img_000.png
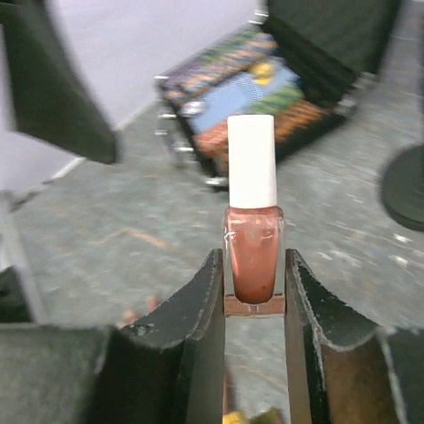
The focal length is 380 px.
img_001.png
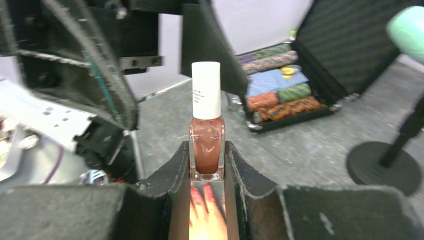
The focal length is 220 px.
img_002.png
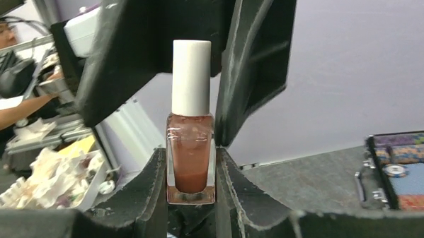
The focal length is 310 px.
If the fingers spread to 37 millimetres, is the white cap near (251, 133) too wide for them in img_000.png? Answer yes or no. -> No
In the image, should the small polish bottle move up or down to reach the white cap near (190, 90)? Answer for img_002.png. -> Up
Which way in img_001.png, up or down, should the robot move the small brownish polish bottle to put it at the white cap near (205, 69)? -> Up
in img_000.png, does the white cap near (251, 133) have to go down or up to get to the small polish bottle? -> Down
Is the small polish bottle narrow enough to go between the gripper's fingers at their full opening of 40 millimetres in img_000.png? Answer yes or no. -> Yes
